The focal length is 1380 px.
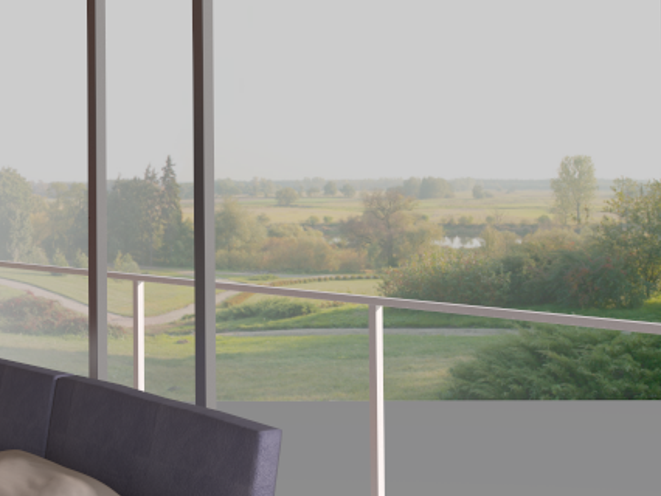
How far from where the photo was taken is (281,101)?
75.4 feet

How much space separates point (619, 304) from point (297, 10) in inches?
285

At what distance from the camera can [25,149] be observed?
75.0 ft

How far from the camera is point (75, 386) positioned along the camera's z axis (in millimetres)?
3465

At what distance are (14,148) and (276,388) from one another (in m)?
5.98

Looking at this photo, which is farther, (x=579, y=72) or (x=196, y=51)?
(x=579, y=72)

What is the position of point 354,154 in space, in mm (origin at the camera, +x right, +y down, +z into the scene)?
(400, -1575, 23099)

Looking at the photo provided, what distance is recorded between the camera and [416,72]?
2306cm

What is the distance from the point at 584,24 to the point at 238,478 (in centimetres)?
2110

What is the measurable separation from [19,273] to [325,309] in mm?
5177

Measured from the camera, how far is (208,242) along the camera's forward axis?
3.80 metres

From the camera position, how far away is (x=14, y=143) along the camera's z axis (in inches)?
900

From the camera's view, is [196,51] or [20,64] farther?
[20,64]

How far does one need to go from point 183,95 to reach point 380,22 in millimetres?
3528

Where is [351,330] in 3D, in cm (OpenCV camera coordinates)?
(34, 137, 2325)

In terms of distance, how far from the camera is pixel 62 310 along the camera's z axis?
23.0m

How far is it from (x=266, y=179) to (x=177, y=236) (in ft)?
5.82

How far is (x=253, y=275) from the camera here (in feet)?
75.9

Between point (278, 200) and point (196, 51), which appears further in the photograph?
point (278, 200)

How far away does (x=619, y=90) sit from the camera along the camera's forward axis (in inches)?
914

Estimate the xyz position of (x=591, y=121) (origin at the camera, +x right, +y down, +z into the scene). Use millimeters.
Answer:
(4333, -2118, 23224)
